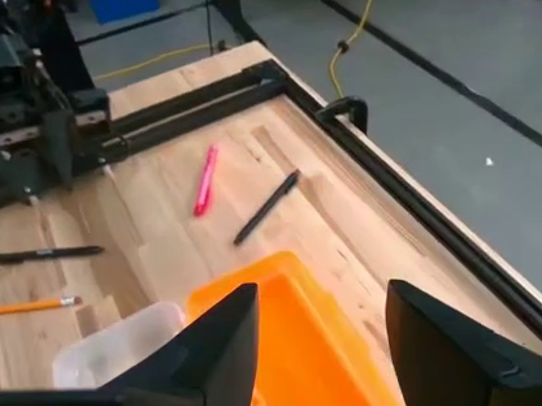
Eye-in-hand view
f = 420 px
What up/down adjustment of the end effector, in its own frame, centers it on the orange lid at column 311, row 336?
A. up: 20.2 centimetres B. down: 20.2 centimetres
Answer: B
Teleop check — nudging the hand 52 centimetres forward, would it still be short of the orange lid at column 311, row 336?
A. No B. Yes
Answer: A
